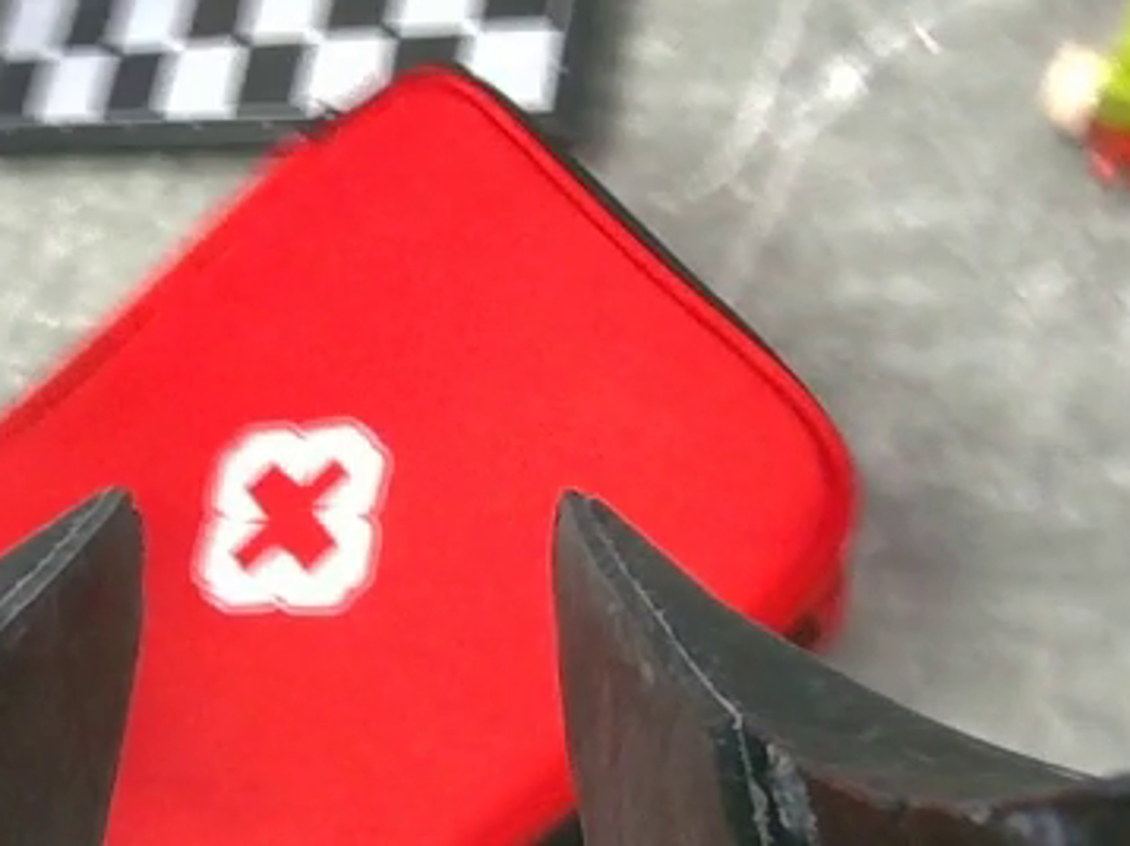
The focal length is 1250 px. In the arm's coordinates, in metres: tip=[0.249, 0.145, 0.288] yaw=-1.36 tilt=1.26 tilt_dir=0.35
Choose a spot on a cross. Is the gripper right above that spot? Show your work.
Cross: at (295, 531)
Spot straight below the gripper: (733, 715)
Offset right in the image ≈ -0.101 m
Offset up in the image ≈ 0.044 m
Image right, in the arm's axes = (cos(yaw), sin(yaw)) = (cos(-1.36), sin(-1.36)) = (0.209, -0.978)
Image up, in the arm's axes = (-sin(yaw), cos(yaw)) = (0.978, 0.209)
Move = offset right × image right + offset up × image up = -0.101 × (0.209, -0.978) + 0.044 × (0.978, 0.209) = (0.022, 0.108) m
Goal = tip + move = (0.249, 0.145) + (0.022, 0.108) = (0.271, 0.253) m
Distance to move = √(0.022² + 0.108²) = 0.110 m
Lined up (within 0.02 m)? 0.110 ≥ 0.02, so no
